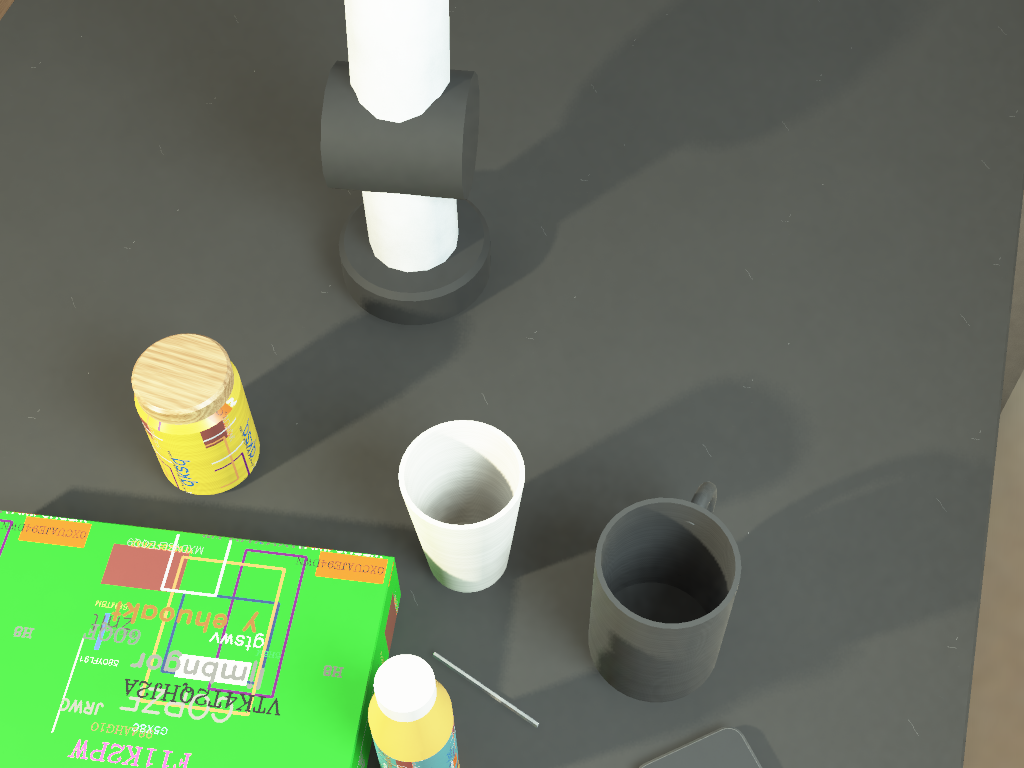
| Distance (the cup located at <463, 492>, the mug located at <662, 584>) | 133 millimetres. |
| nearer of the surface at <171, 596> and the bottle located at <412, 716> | The bottle located at <412, 716>. |
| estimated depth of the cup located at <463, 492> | 840 millimetres. |
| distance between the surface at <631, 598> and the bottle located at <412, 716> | 205 millimetres. |
